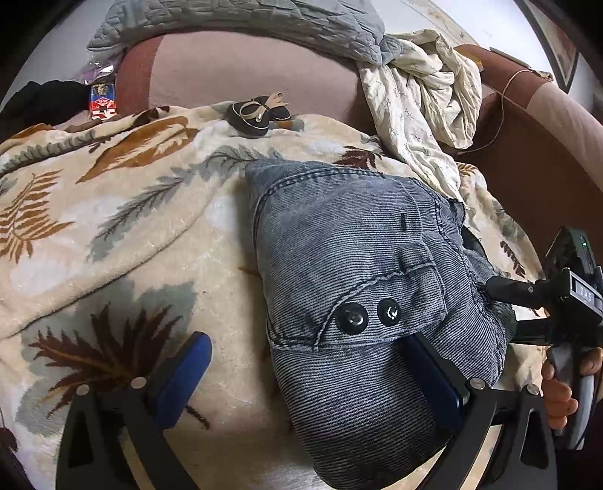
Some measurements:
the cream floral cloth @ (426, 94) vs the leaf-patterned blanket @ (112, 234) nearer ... leaf-patterned blanket
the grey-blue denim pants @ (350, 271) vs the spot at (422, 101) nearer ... grey-blue denim pants @ (350, 271)
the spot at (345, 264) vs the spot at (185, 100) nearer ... spot at (345, 264)
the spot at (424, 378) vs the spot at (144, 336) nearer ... spot at (424, 378)
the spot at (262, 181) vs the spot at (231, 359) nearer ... spot at (231, 359)
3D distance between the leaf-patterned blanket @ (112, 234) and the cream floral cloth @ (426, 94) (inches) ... 25.8
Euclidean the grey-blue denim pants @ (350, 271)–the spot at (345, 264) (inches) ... 0.2
